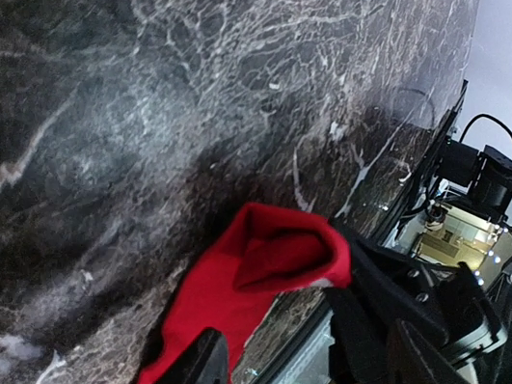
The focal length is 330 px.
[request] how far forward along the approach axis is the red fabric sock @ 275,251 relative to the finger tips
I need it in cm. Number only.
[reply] 3.0
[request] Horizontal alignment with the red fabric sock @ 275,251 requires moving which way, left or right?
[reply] left
